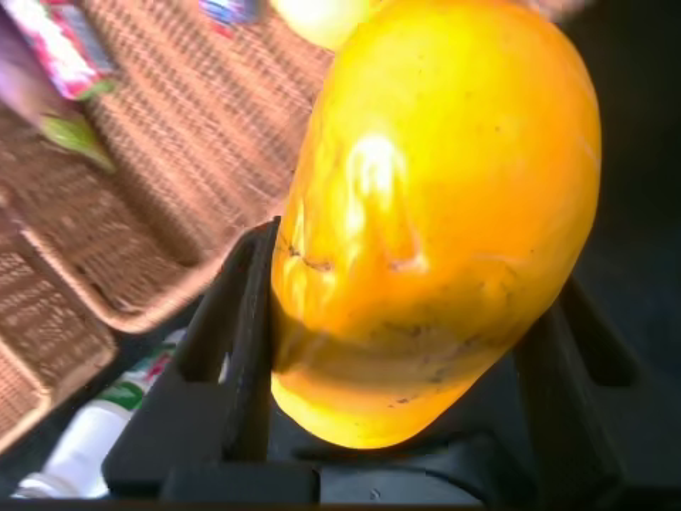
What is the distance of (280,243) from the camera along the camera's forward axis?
0.10m

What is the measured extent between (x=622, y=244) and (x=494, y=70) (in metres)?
0.18

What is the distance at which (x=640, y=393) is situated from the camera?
81 millimetres

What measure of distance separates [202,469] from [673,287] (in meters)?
0.23

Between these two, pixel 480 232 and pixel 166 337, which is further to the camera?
pixel 166 337

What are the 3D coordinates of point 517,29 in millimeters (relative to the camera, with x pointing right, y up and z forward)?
(30, 38, 76)

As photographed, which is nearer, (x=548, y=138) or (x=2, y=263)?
(x=548, y=138)

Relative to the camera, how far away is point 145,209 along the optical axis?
30.5 cm

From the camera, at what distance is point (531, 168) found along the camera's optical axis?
0.08m

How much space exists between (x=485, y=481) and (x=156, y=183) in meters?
0.28

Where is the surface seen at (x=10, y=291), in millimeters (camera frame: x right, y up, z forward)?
(-241, -27, 341)

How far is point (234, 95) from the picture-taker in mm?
252

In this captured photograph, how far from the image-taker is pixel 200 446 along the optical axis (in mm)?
74

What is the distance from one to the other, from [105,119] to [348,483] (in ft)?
0.95

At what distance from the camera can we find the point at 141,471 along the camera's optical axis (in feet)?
0.23

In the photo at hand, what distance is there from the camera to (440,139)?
0.243ft

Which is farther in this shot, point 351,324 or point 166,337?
point 166,337

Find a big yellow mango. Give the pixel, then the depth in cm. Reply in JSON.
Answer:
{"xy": [436, 213], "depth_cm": 7.7}
